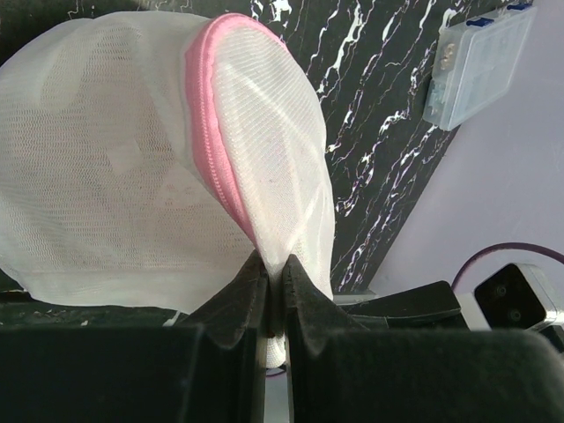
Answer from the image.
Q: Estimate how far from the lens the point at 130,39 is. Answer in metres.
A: 0.159 m
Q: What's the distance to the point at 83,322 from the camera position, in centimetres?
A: 31.9 cm
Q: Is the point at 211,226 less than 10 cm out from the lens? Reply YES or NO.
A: NO
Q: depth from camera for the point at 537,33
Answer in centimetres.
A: 69.5 cm
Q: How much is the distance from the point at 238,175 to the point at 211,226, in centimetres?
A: 4.7 cm
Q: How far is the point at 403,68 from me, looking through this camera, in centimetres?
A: 47.2 cm
